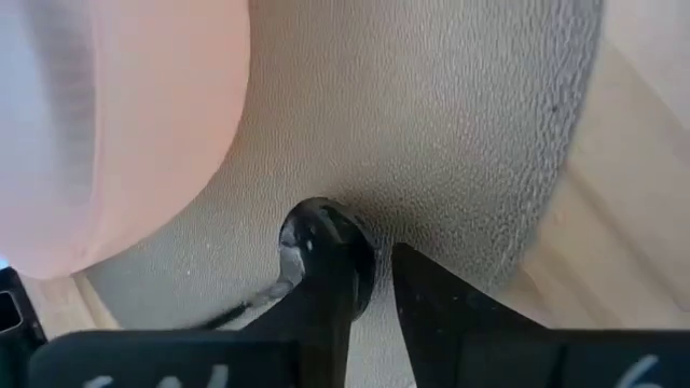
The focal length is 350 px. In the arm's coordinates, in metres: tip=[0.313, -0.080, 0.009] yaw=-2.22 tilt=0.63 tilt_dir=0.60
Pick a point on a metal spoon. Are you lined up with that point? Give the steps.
Metal spoon: pixel (315, 236)
Where the gripper would land if it went straight down: (376, 255)
Offset right in the image ≈ -0.016 m
Offset up in the image ≈ 0.006 m
Image right, in the arm's axes = (cos(yaw), sin(yaw)) = (cos(-2.22), sin(-2.22)) = (-0.605, -0.797)
Image up, in the arm's axes = (-sin(yaw), cos(yaw)) = (0.797, -0.605)
Move = offset right * image right + offset up * image up = -0.016 * (-0.605, -0.797) + 0.006 * (0.797, -0.605) = (0.014, 0.009) m
Target = tip + move = (0.313, -0.080) + (0.014, 0.009) = (0.327, -0.071) m
Length of the move = sqrt(0.014^2 + 0.009^2) = 0.017 m
Lined up (within 0.02 m)? 0.017 < 0.02, so yes
